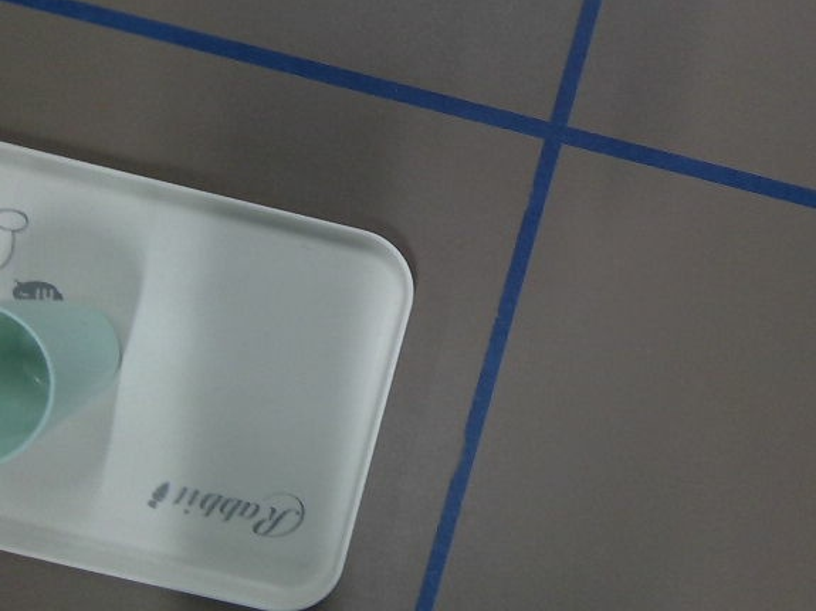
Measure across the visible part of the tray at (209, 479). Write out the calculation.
Physical span ≈ 22.4 cm
Edge pixels: (119, 576), (212, 195)
Span in pixels = sqrt((212 - 119)^2 + (576 - 195)^2) = 392 px
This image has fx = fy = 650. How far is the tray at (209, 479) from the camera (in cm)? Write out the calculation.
Depth = focal length * physical span / span in pixels = 650 * 22.4 / 392 = 37.1 cm
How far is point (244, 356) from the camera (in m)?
0.37
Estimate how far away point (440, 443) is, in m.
0.38
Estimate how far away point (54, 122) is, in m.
0.36
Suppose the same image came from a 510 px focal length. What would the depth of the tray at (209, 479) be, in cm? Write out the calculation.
Depth = focal length * physical span / span in pixels = 510 * 22.4 / 392 = 29.1 cm
